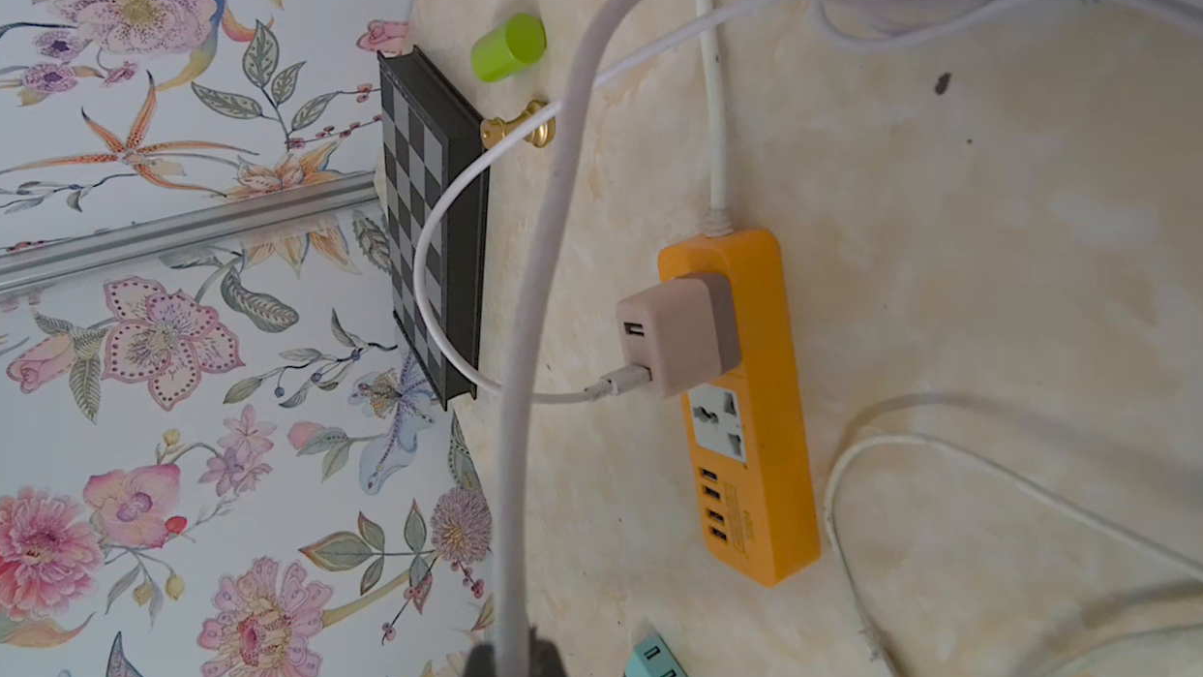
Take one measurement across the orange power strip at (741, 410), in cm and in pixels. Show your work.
True size ≈ 5.5 cm
Edge pixels: (684, 419), (800, 401)
Size in the image = sqrt((800 - 684)^2 + (419 - 401)^2) = 117 px
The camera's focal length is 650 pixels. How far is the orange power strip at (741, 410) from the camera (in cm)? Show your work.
Depth = focal length * true size / size in the image = 650 * 5.5 / 117 = 30.6 cm
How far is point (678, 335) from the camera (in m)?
0.27
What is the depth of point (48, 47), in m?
0.52
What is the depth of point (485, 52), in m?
0.43
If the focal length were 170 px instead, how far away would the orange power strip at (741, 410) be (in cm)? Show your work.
Depth = focal length * true size / size in the image = 170 * 5.5 / 117 = 8.0 cm
